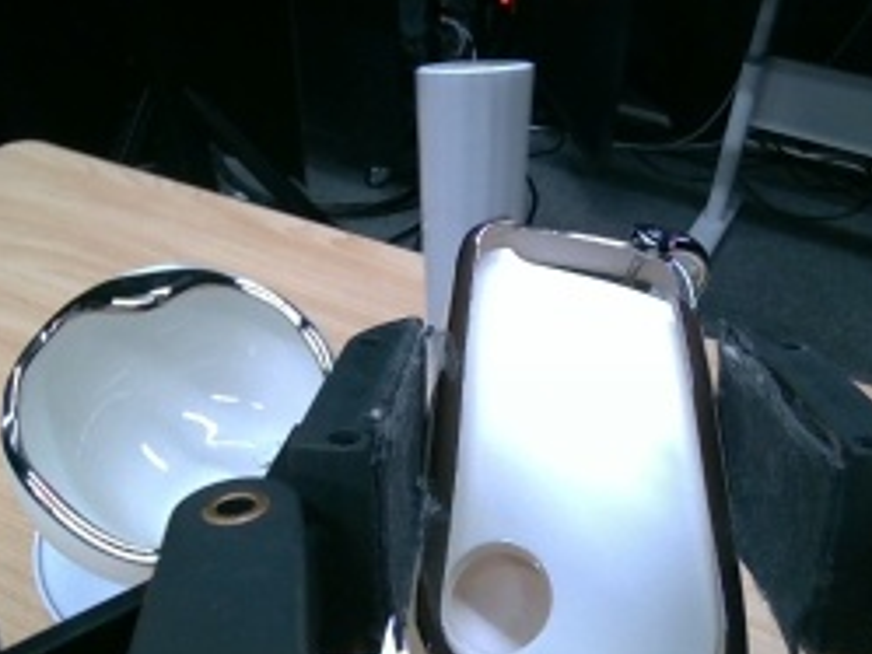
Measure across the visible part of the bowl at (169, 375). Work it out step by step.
Physical span ≈ 12.1 cm
Edges: (32, 519), (265, 287)
Apparent span = √((265 − 32)² + (519 − 287)²) = 329 px
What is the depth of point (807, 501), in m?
0.078
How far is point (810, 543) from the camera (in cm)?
7.7
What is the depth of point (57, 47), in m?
1.384
